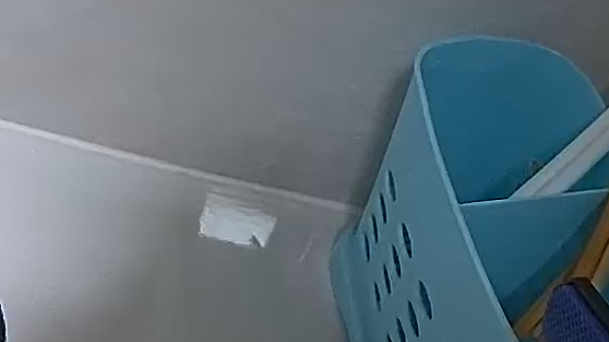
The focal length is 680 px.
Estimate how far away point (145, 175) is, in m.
0.361
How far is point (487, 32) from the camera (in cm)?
25.3
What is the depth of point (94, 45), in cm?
30.3
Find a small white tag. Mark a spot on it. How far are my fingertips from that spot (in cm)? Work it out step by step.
Where the fingertips would meet: pixel (258, 286), depth ≈ 13.1 cm
Small white tag: pixel (238, 223), depth ≈ 34.9 cm
Forward = object depth - fingertip depth = 34.9 - 13.1 = 21.8 cm
Right of the fingertips ≈ -1.1 cm
Down from the fingertips ≈ 2.4 cm
Total distance = √(forward² + right² + down²) = √(21.8² + (-1.1)² + 2.4²) = 22.0 cm
